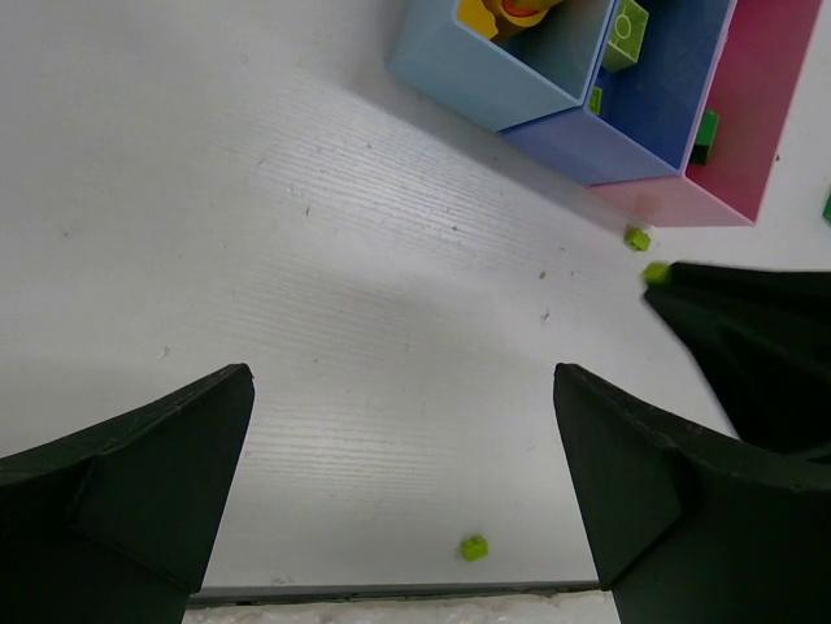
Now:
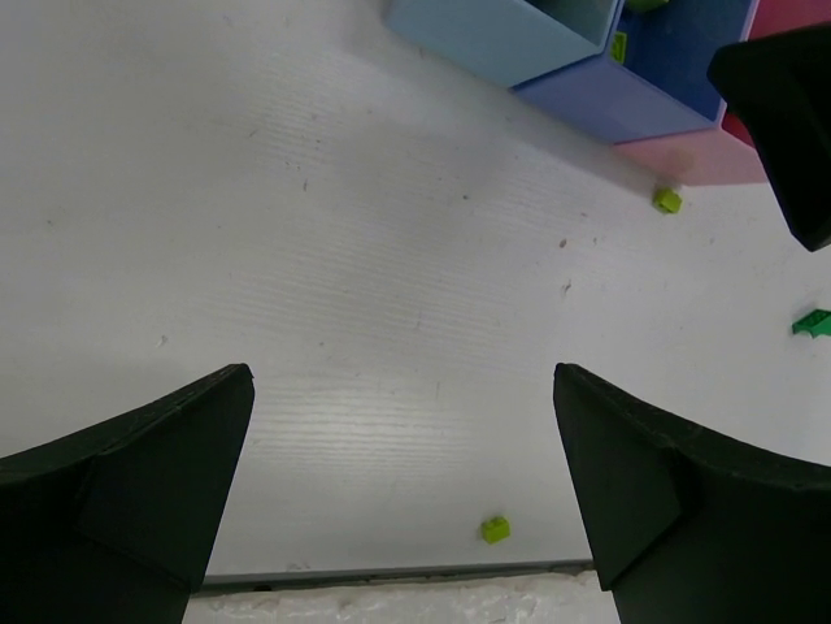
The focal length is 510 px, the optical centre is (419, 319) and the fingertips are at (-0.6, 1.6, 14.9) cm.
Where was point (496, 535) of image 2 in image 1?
[475, 554]
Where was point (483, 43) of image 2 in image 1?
[476, 91]
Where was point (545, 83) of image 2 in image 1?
[530, 129]
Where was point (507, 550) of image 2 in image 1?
[484, 570]
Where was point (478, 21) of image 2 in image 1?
[473, 72]
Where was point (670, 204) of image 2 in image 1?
[640, 243]
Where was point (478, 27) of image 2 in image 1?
[472, 77]
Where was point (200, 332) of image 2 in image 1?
[201, 344]
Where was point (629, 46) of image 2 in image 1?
[603, 100]
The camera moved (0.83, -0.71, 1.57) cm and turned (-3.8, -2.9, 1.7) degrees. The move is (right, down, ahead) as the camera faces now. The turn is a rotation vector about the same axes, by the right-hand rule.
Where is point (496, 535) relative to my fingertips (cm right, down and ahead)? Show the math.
Match in image 1: (475, 554)
Lens distortion: small
Corrected for the turn = (475, 554) rotated by (3.8, 2.9, -1.7) degrees = (506, 514)
Disparity in y = 514 − 535 = -21 px
Pixels from centre = 514 − 319 = 195 px
Depth = (focal length × move down − pixels from centre × move ahead) / disparity = (510 × (-0.71) − 195 × 1.57) / (-21) = (-362.1 − 306.15) / (-21) = -668.25 / (-21) = 31.8 cm
Right of the camera ≈ 4.9 cm
Down from the camera ≈ 13.6 cm
Offset = (right, down, depth) − fingertips = (4.9, 13.6, 31.8) − (-0.6, 1.6, 14.9) = (5.5, 12.0, 16.9) cm
Between the fingers? no
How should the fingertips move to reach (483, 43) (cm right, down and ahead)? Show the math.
Match in image 1: (476, 91)
Lens distortion: small
Corrected for the turn = (476, 91) rotated by (3.8, 2.9, -1.7) degrees = (497, 45)
Disparity in x = 497 − 483 = 14 px
Pixels from centre = 497 − 419 = 78 px
Depth = (focal length × move right − pixels from centre × move ahead) / disparity = (510 × 0.83 − 78 × 1.57) / 14 = (423.3 − 122.46) / 14 = 300.84 / 14 = 21.5 cm
Right of the camera = (x − centre x) × depth / focal length = (483 − 419) × 21.5 / 510 = 2.7 cm
Down from the camera = (y − centre y) × depth / focal length = (43 − 319) × 21.5 / 510 = -11.6 cm
Offset = (right, down, depth) − fingertips = (2.7, -11.6, 21.5) − (-0.6, 1.6, 14.9) = (3.3, -13.2, 6.6) cm
Between the fingers? no
